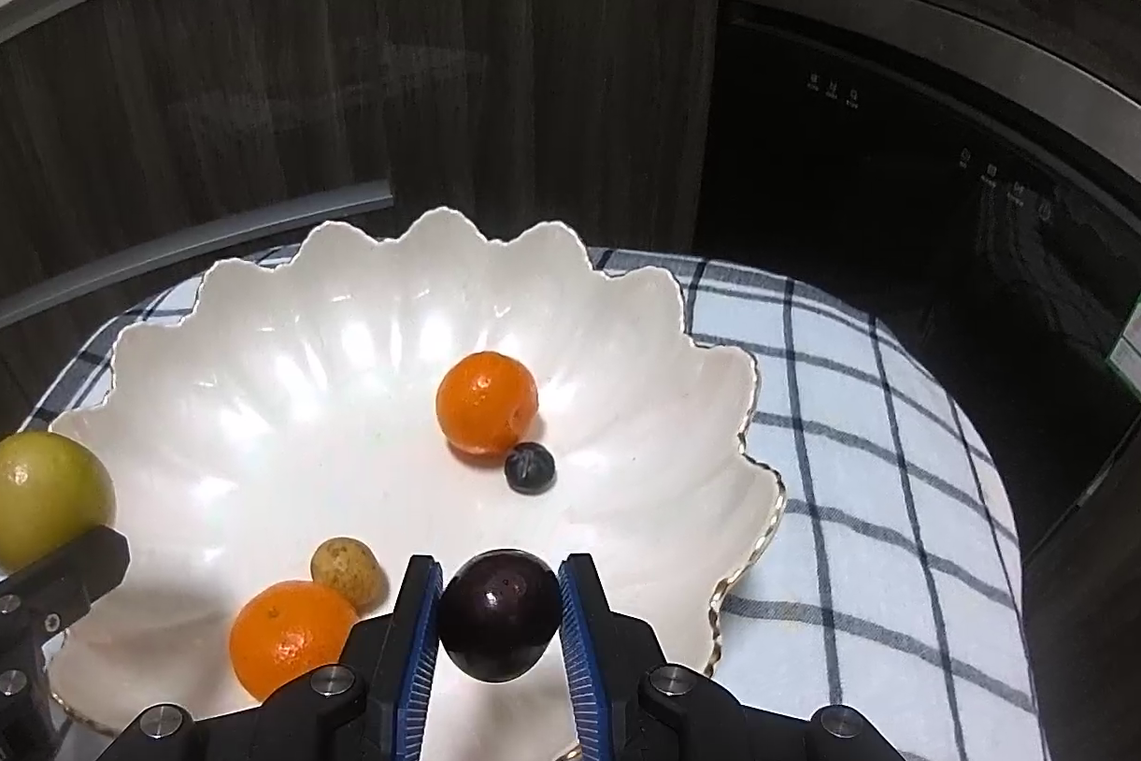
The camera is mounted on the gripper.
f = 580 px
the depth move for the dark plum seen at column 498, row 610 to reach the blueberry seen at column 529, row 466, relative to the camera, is farther
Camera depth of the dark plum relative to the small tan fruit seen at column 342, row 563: closer.
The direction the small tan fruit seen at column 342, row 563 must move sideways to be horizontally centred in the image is right.
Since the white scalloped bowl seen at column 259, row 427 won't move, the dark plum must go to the left in the image to meet it.
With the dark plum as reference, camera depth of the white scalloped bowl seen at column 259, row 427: farther.
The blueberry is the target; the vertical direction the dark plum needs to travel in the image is up.
